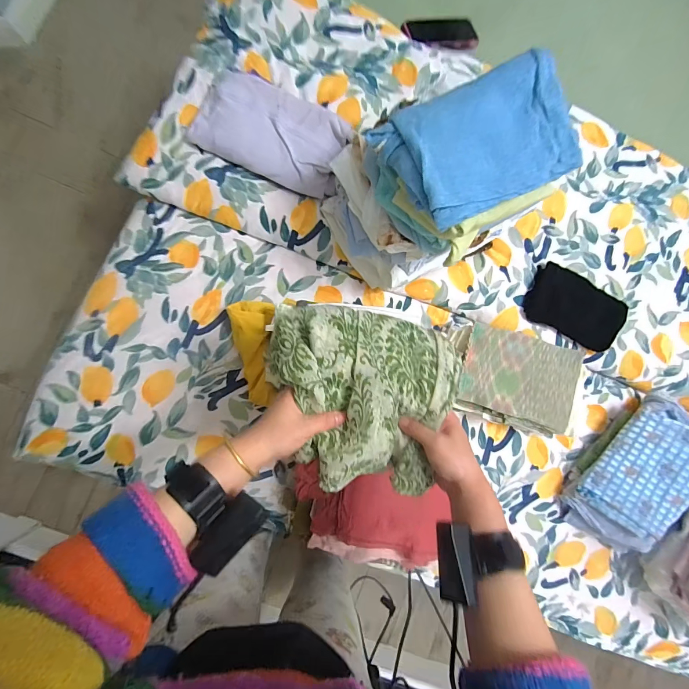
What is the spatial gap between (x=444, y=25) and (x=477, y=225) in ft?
2.130

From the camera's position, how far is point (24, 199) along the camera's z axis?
1120 mm

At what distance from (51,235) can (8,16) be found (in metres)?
0.631

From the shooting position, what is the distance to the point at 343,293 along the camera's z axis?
0.709 m

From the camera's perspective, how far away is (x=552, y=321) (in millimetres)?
692

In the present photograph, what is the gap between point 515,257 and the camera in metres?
0.721

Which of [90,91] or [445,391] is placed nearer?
[445,391]

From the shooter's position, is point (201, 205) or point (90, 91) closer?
point (201, 205)

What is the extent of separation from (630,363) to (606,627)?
0.543 m

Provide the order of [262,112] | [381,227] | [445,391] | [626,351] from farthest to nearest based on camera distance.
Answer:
[626,351] → [262,112] → [381,227] → [445,391]

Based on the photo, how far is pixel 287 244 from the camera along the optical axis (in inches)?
27.22

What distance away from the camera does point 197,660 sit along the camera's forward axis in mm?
433

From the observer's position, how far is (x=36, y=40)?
44.01 inches

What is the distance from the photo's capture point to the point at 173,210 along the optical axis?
678mm

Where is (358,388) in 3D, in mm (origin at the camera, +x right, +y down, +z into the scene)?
(15, 49, 393)

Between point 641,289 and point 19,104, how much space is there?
1.785 m

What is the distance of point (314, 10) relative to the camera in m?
0.683

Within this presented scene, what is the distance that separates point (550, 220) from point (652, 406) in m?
0.420

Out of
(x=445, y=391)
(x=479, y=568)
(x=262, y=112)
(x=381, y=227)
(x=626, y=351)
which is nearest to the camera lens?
(x=479, y=568)

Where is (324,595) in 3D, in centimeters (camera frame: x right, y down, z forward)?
(-3.7, 45.9, 64.9)

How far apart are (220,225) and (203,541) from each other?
0.563m

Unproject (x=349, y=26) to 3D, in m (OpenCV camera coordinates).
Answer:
(0.010, -0.628, 0.701)

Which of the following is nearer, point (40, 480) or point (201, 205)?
point (201, 205)
